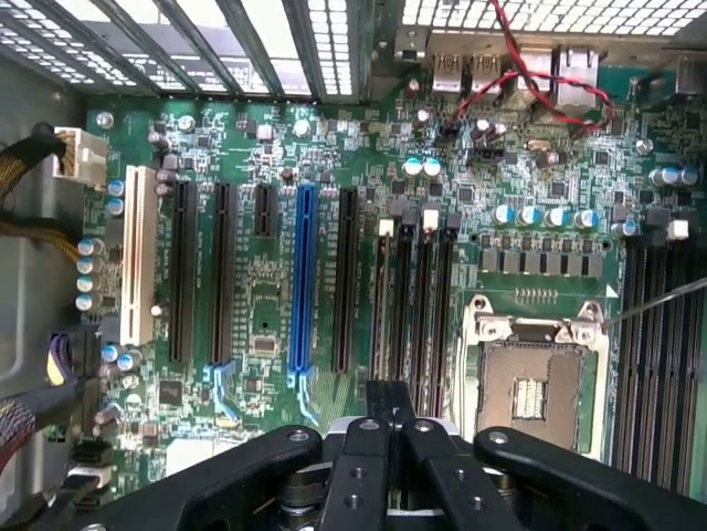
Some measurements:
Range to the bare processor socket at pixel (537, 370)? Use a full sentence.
In this image, the depth of the bare processor socket at pixel (537, 370) is roughly 21.7 centimeters.
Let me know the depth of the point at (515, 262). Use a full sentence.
From the viewpoint of this photo, the point at (515, 262) is 21.2 centimeters away.
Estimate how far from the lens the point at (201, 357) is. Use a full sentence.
Seen from the camera, the point at (201, 357) lies at a depth of 22.2 centimeters.
